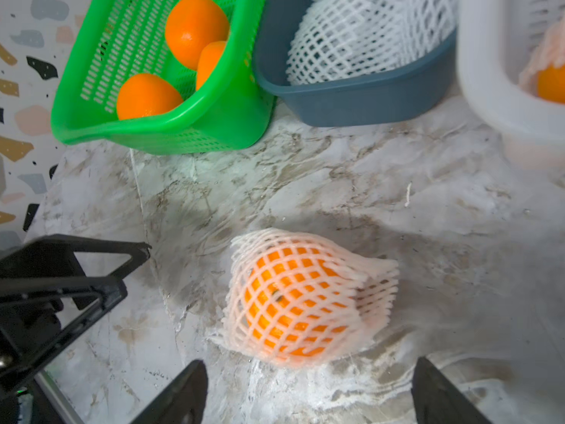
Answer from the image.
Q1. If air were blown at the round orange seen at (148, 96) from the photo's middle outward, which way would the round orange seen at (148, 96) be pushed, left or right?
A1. left

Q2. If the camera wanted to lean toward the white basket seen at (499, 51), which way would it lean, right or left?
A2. right

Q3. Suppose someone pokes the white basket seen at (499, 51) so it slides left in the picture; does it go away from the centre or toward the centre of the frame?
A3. toward the centre

